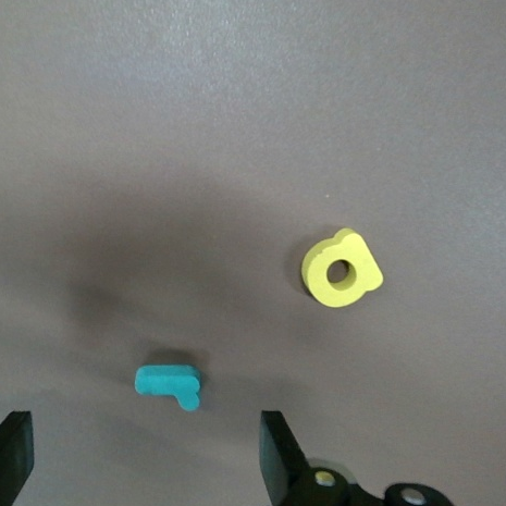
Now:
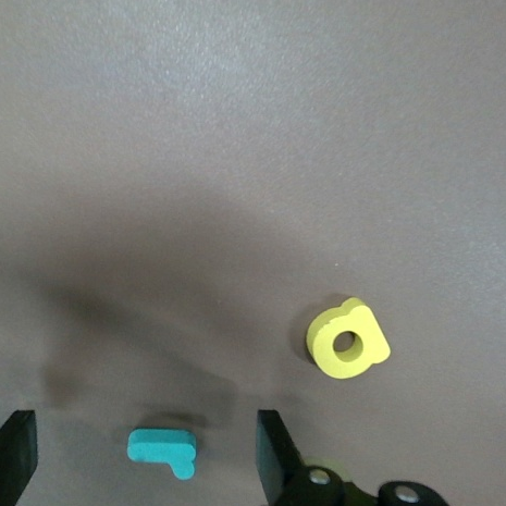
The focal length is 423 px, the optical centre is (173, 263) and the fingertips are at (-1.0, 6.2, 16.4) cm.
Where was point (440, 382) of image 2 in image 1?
[434, 308]
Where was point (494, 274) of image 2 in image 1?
[485, 199]
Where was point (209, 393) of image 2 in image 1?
[210, 328]
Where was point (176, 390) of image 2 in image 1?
[179, 326]
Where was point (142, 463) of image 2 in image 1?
[149, 395]
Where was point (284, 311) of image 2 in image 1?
[279, 245]
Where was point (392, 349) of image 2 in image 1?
[385, 277]
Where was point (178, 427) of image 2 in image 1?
[182, 362]
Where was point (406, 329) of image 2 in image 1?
[399, 256]
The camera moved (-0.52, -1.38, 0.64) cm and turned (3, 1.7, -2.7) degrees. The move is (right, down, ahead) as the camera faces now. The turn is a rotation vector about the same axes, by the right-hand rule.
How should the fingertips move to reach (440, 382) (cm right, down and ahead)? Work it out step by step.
In image 1: (434, 308)
Lens distortion: small
Corrected for the turn = (434, 308) rotated by (-3, -1.7, 2.7) degrees = (416, 341)
Parallax in y = 341 - 382 = -41 px
Pixels from centre = 341 - 263 = 78 px
Depth = (focal length * move down - pixels from centre * move ahead) / parallax = (423 * (-1.38) - 78 * 0.64) / (-41) = (-583.74 - 49.92) / (-41) = -633.66 / (-41) = 15.5 cm
Right of the camera = (x - centre x) * depth / focal length = (440 - 173) * 15.5 / 423 = 9.8 cm
Down from the camera = (y - centre y) * depth / focal length = (382 - 263) * 15.5 / 423 = 4.4 cm
From the fingertips = (right, down, depth) - fingertips = (9.8, 4.4, 15.5) - (-1.0, 6.2, 16.4) = (10.8, -1.8, -0.9) cm
Between the fingers? no
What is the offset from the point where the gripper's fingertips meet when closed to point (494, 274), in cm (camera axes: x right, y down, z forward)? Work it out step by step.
In image 1: (485, 199)
Lens distortion: small
Corrected for the turn = (485, 199) rotated by (-3, -1.7, 2.7) degrees = (466, 237)
Parallax in y = 237 - 274 = -37 px
Pixels from centre = 237 - 263 = -26 px
Depth = (focal length * move down - pixels from centre * move ahead) / parallax = (423 * (-1.38) - (-26) * 0.64) / (-37) = (-583.74 - (-16.64)) / (-37) = -567.1 / (-37) = 15.3 cm
Right of the camera ≈ 11.8 cm
Down from the camera ≈ 0.4 cm
From the fingertips = (right, down, depth) - fingertips = (11.8, 0.4, 15.3) - (-1.0, 6.2, 16.4) = (12.8, -5.8, -1.1) cm
Between the fingers? no
